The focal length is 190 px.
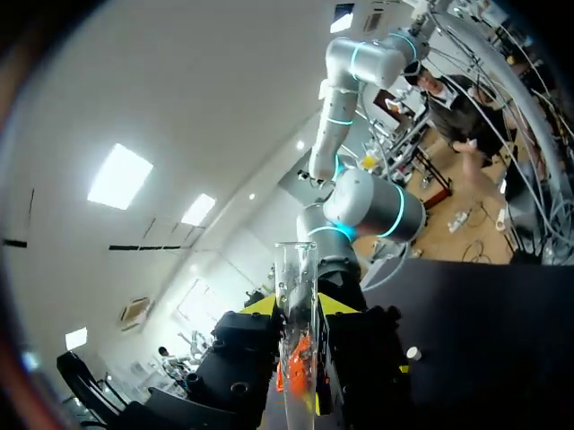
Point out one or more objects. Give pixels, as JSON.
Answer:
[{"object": "test tube", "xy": [295, 263]}]

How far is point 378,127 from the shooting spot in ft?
14.20

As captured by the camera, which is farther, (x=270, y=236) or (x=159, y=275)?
(x=270, y=236)

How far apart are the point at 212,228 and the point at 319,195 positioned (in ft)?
10.19

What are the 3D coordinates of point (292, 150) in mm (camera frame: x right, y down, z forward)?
(-92, -1865, 4581)

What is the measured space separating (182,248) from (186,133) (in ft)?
8.04

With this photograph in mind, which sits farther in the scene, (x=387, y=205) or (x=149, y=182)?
(x=149, y=182)

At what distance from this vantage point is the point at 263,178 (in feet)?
14.06

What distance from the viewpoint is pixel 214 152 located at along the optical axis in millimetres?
2316

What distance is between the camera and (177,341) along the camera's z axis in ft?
12.40

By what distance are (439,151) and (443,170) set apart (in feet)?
2.81

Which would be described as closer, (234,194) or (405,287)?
(405,287)

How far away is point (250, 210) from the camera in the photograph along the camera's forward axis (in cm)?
508.5

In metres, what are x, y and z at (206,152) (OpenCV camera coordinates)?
(-1.171, -0.938, 2.166)

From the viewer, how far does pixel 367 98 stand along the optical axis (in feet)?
16.38

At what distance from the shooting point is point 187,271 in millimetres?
3934

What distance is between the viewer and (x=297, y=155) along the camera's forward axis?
510.3 cm

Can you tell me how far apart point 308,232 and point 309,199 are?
16.831 ft
